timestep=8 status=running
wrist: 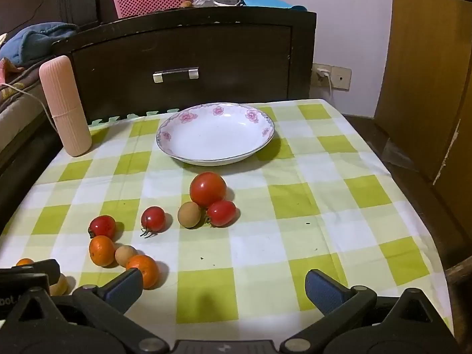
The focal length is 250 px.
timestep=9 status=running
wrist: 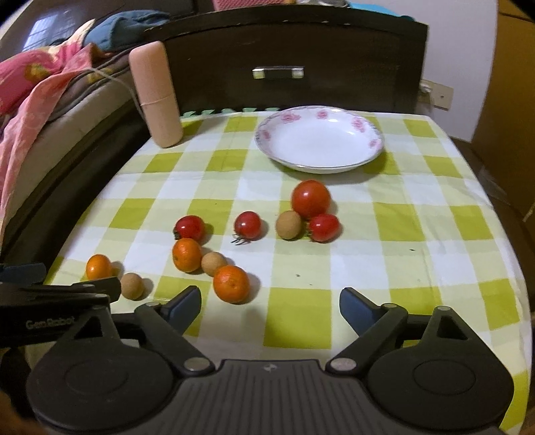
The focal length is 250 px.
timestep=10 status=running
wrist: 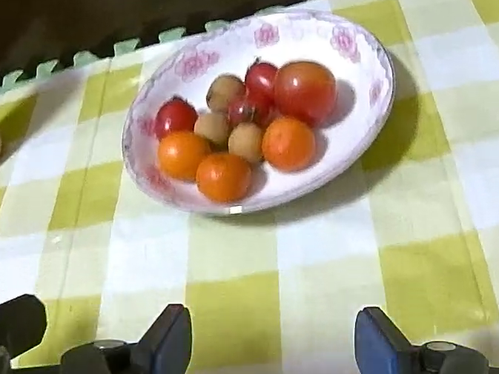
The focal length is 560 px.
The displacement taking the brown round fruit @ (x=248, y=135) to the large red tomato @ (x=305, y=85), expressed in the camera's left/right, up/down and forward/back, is 1.4 in to the right, 1.2 in up and 0.4 in back.
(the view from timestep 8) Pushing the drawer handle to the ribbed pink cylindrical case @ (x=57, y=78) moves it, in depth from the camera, closer
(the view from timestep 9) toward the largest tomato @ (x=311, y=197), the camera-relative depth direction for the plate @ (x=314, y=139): closer
